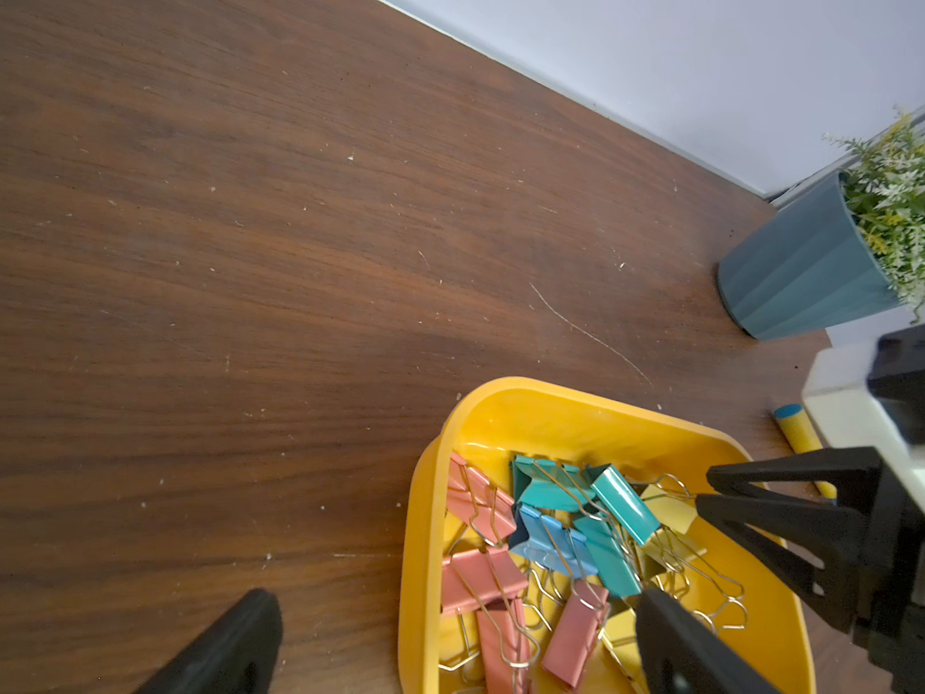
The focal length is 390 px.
Operator: What forward distance along the gripper's pointing direction separates the fingertips from the pink clip at [480, 504], in inches? Say it as you would aloud.
Robot: Four inches
